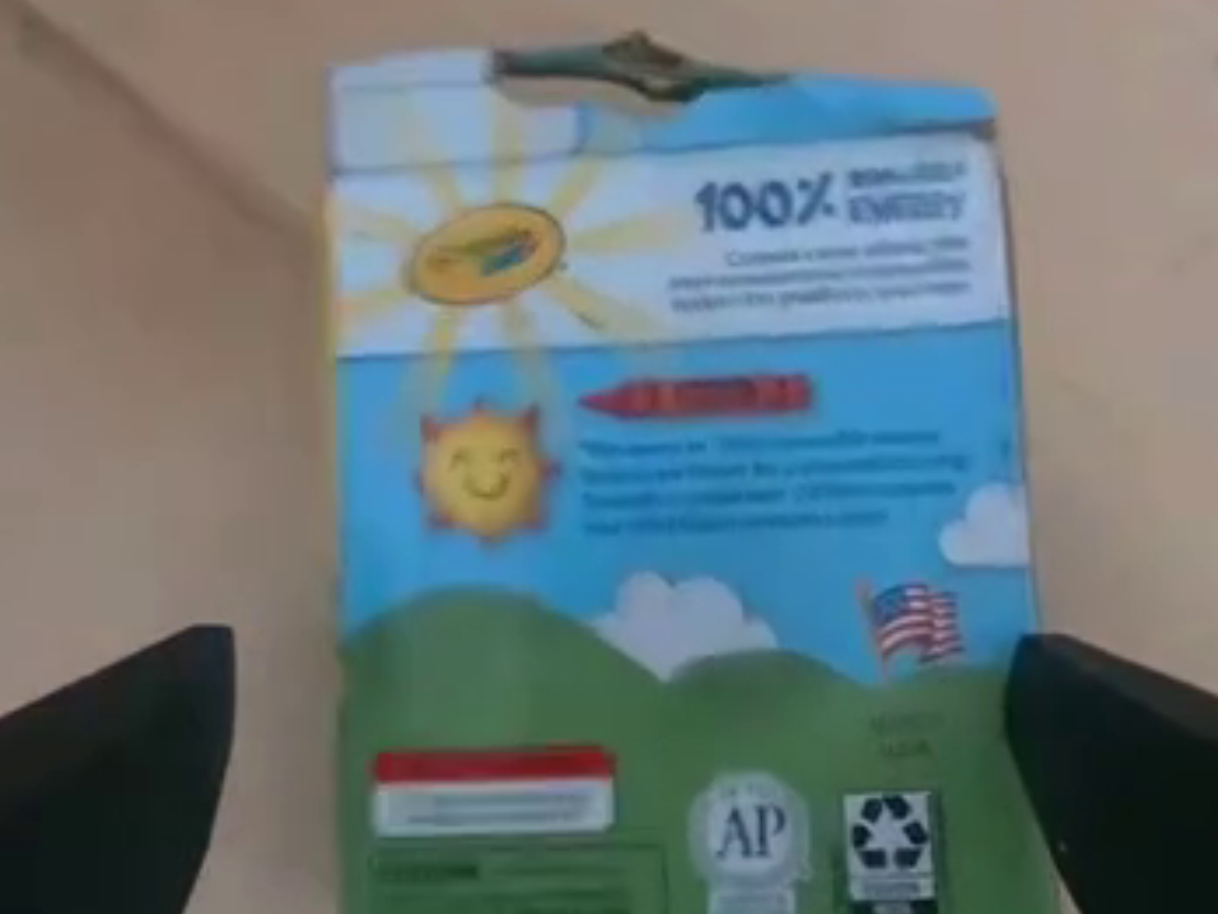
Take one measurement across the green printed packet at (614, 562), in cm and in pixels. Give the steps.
Physical size ≈ 6.9 cm
Edges: (343, 567), (1025, 555)
Apparent size = sqrt((1025 - 343)^2 + (567 - 555)^2) = 682 px
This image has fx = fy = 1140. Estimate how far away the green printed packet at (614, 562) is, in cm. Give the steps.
Depth = focal length * physical size / apparent size = 1140 * 6.9 / 682 = 11.5 cm
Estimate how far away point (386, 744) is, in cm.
11.7
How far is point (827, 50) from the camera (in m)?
0.14
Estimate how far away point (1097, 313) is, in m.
0.14
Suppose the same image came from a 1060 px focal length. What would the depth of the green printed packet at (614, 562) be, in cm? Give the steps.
Depth = focal length * physical size / apparent size = 1060 * 6.9 / 682 = 10.7 cm
